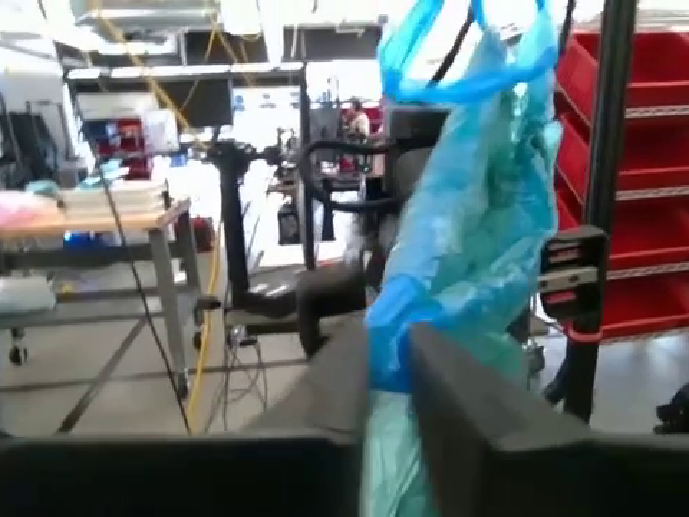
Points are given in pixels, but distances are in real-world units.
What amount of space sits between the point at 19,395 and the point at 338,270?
123.30 inches

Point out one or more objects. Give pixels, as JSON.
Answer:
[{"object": "blue handles", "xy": [465, 59]}]

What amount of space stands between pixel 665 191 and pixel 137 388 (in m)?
2.888

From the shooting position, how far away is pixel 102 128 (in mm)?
4754

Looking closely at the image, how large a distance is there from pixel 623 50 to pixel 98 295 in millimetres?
3189

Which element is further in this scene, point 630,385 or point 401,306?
point 630,385

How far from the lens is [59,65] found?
440.3cm

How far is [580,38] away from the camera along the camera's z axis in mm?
1822

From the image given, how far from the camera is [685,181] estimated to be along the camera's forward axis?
197.2 centimetres

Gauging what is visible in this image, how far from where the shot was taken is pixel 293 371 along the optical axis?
285.7 centimetres

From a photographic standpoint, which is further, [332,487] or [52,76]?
[52,76]

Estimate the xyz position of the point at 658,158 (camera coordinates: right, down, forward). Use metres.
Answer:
(1.365, -0.434, 1.981)

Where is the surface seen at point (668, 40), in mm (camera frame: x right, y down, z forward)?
(1379, -927, 1940)

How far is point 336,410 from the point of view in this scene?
0.210ft

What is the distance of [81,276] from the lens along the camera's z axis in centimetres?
317.0

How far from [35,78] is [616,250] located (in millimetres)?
4856

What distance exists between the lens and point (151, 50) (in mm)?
4883

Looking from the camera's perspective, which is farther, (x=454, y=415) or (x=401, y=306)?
(x=401, y=306)
